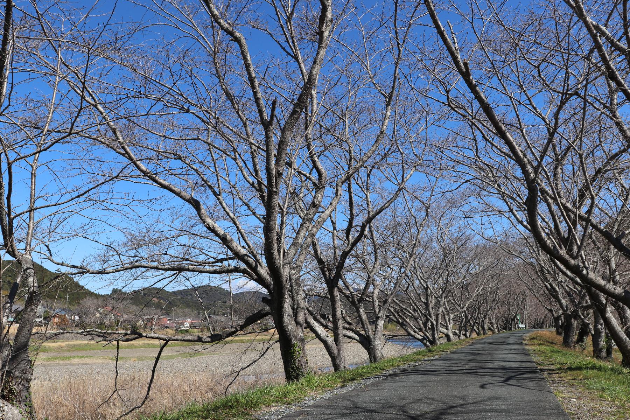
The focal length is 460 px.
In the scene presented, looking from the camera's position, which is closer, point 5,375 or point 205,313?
point 5,375

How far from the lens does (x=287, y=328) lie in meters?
8.12

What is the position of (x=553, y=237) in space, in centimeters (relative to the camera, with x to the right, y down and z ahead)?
(479, 56, 925)

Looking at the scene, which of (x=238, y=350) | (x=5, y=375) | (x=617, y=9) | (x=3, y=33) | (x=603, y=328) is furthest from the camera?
(x=603, y=328)

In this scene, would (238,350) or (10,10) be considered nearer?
(10,10)

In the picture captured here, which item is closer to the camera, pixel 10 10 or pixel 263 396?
pixel 10 10

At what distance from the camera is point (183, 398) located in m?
12.8

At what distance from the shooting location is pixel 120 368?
26.5m

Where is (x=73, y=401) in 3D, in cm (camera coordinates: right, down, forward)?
(-643, 511, 1233)

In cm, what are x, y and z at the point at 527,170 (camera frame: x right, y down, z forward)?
(347, -65, 748)

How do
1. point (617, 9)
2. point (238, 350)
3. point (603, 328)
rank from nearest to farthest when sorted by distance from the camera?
point (617, 9) < point (238, 350) < point (603, 328)

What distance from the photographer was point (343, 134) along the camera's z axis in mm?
11473

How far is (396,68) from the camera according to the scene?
9.97 m

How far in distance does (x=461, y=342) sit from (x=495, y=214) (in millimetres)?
16631

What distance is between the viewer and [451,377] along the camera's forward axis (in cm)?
907

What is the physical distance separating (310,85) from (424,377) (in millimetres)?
5946

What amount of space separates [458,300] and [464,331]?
25.9 ft

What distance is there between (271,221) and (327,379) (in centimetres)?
306

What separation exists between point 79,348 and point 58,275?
145ft

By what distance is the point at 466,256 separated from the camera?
29059 millimetres

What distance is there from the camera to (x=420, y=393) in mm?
6786

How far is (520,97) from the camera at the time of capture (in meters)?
8.92

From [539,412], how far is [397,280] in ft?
35.1
